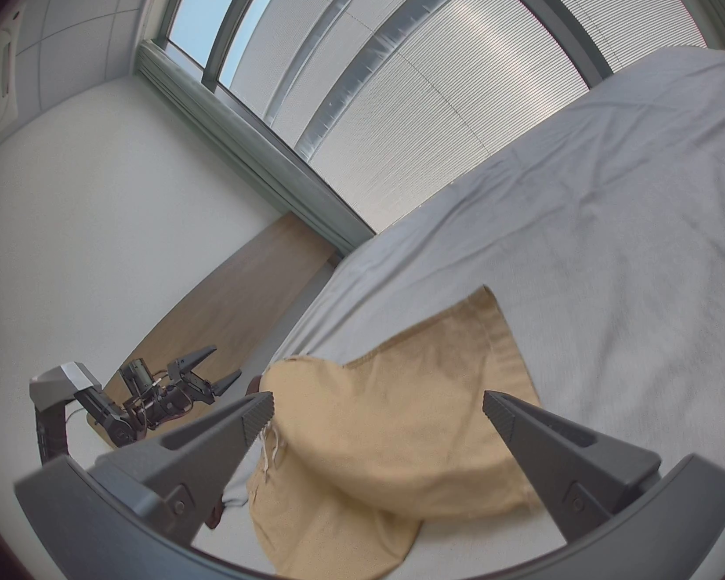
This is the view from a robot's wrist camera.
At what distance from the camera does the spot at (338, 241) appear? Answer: 1.389 m or so.
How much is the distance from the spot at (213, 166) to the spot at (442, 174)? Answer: The distance is about 1.410 m.
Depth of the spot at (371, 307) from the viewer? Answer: Close to 0.534 m.
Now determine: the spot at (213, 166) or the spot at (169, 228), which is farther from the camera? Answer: The spot at (213, 166).
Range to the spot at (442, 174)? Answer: It's about 0.990 m away.
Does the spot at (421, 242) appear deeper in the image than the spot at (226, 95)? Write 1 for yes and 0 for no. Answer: 0
